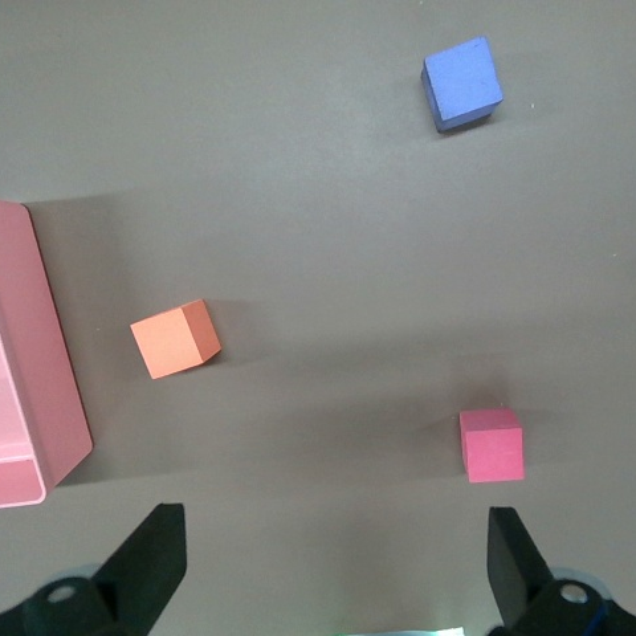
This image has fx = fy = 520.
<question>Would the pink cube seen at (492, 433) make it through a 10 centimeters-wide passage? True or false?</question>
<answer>true</answer>
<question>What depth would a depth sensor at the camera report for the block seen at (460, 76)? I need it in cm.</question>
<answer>approx. 46.5 centimeters</answer>
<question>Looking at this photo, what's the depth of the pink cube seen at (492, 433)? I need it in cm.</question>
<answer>approx. 52.8 centimeters</answer>
